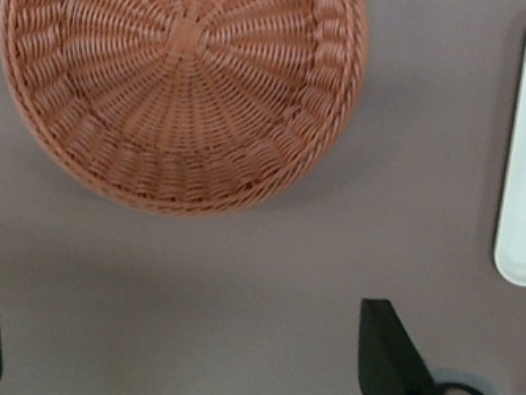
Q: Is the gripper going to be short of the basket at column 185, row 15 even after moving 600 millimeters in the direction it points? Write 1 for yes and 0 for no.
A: 0
